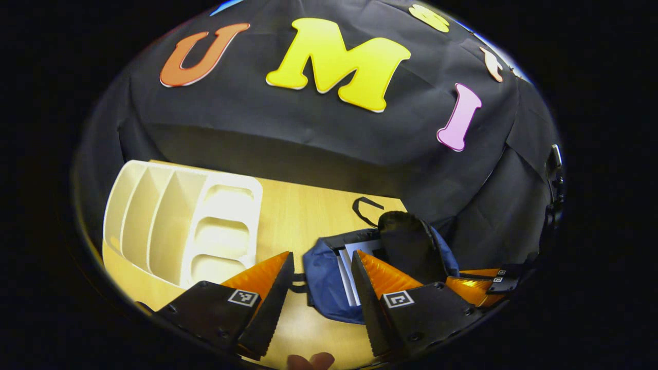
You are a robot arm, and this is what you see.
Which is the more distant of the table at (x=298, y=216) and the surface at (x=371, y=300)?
the table at (x=298, y=216)
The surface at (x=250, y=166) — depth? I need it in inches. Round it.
19 in
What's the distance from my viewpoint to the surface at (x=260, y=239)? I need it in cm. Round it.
36 cm
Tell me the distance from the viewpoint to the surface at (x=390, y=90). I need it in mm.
360 mm
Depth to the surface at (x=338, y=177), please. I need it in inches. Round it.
22 in
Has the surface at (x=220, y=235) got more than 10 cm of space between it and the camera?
yes
